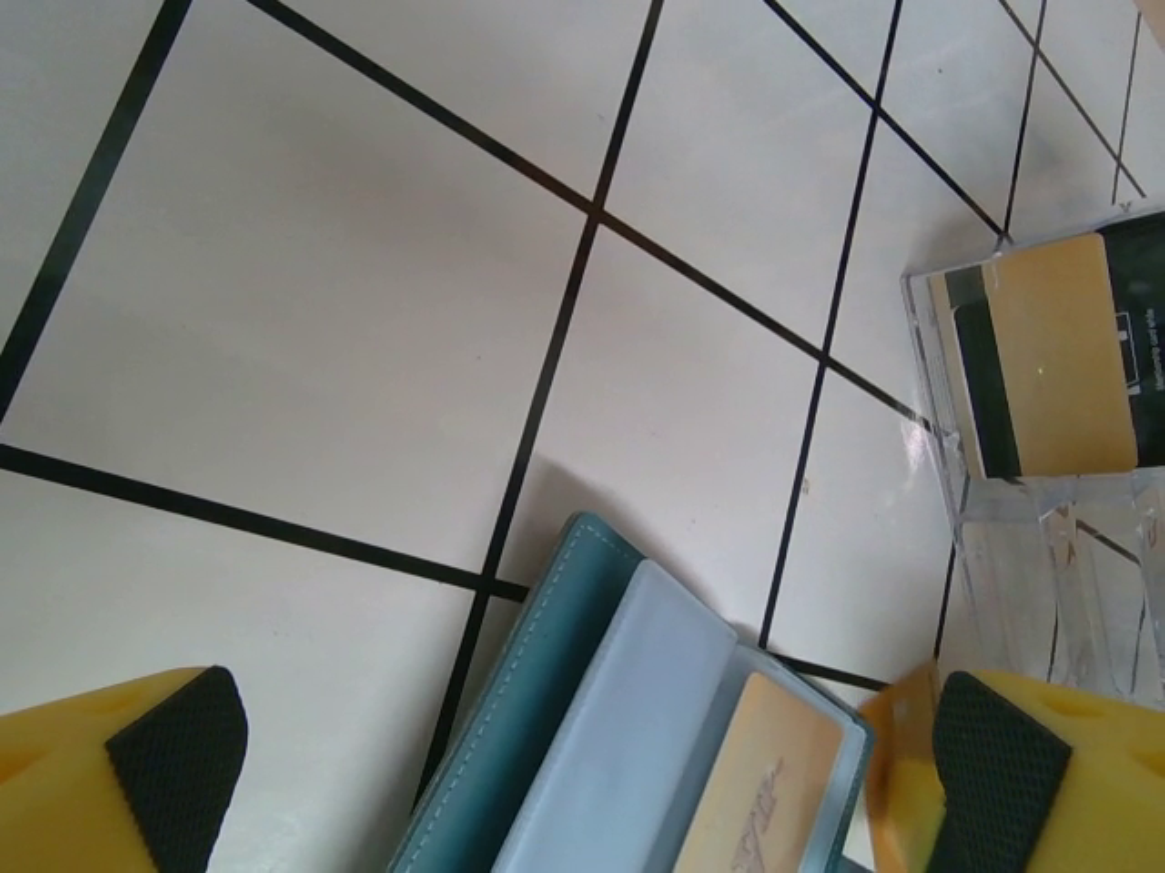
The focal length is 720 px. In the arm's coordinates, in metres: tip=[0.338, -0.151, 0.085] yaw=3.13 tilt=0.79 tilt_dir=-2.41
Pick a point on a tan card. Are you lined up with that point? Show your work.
Tan card: at (767, 786)
Going straight down, the gripper lands at: (380, 610)
Error right in the picture ≈ 0.111 m
Error up in the picture ≈ -0.061 m
Picture right, in the arm's axes = (cos(yaw), sin(yaw)) = (cos(3.13), sin(3.13)) = (-1.000, 0.012)
Picture up, in the arm's axes = (-sin(yaw), cos(yaw)) = (-0.012, -1.000)
Move = error right × picture right + error up × picture up = 0.111 × (-1.000, 0.012) + (-0.061) × (-0.012, -1.000) = (-0.110, 0.062) m
New position = tip + move = (0.338, -0.151) + (-0.110, 0.062) = (0.228, -0.089) m
Length of the move = √((-0.110)² + 0.062²) = 0.126 m
Lined up (within 0.02 m)? 0.126 ≥ 0.02, so no
